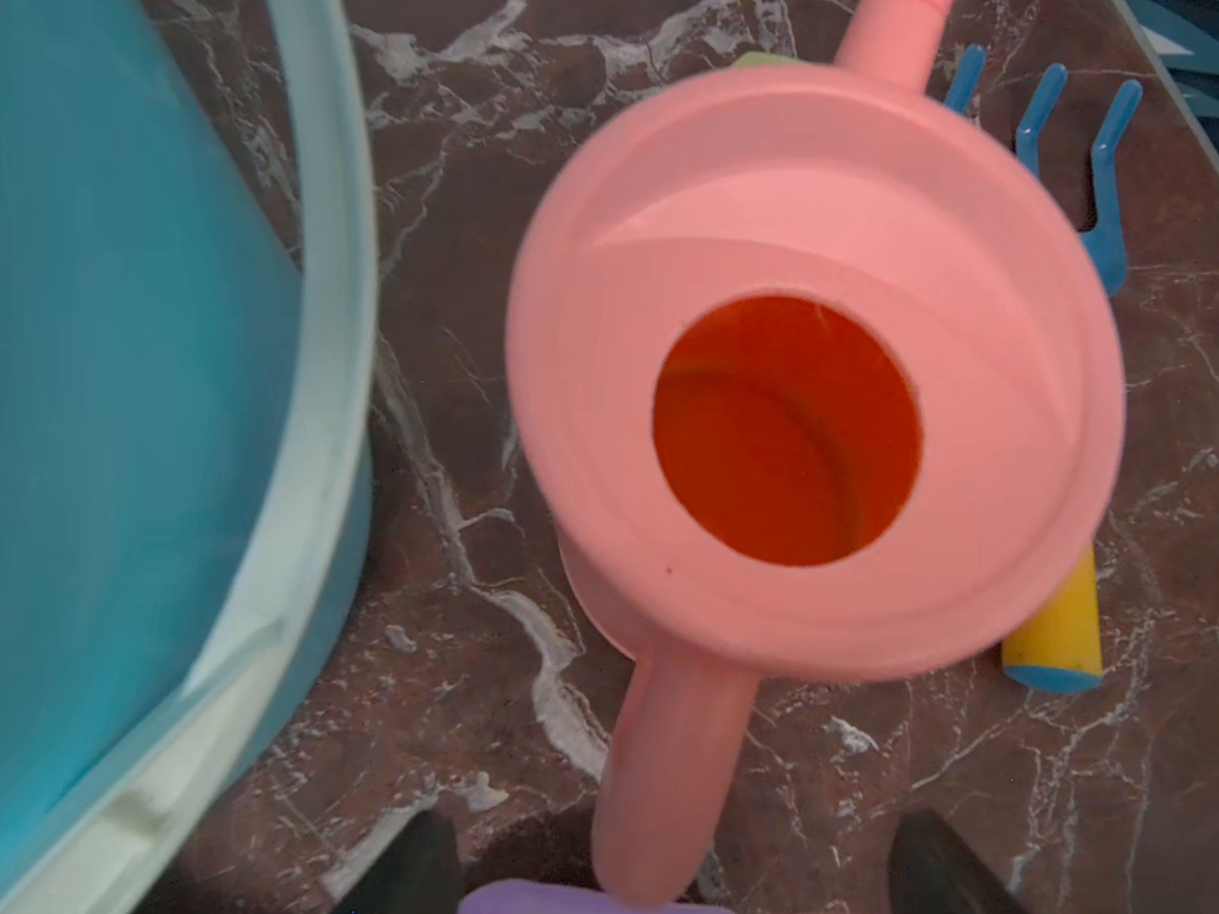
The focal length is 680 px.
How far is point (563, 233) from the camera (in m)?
0.103
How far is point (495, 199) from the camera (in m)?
0.241
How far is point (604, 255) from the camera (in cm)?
10.4
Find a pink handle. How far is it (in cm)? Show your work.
Pixel: (671, 809)
Edges: (608, 761), (725, 794)
Apparent size = √((725 - 608)² + (794 - 761)²) = 122 px
True size ≈ 1.8 cm
Distance from the camera = focal length · true size / apparent size = 680 · 1.8 / 122 = 10.0 cm
